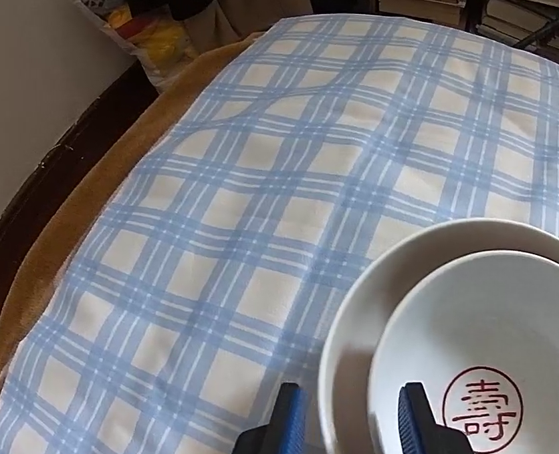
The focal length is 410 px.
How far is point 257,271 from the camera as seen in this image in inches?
9.20

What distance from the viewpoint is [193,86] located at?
42.5 cm

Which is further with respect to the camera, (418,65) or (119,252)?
(418,65)

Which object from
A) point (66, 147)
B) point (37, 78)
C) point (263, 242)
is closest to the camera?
point (263, 242)

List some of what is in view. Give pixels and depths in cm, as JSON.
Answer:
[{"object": "checked bed cover", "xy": [237, 229], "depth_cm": 25.7}, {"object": "larger white bowl", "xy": [350, 348], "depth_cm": 13.7}]

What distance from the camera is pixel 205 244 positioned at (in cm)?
25.8

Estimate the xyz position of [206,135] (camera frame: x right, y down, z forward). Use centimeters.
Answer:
(-5.8, -7.3, 31.8)

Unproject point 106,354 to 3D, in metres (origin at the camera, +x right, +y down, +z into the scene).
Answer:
(-0.109, 0.073, 0.230)

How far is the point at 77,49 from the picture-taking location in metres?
0.88

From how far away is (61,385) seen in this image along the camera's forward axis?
223 millimetres

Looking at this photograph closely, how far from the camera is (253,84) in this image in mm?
358

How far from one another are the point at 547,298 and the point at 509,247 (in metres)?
0.03

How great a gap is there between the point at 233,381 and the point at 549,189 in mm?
232

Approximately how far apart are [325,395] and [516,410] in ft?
0.28

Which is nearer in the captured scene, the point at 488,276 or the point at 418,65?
the point at 488,276

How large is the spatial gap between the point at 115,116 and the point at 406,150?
100.0 cm

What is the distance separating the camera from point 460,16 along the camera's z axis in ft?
2.65

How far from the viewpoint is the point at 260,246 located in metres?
0.24
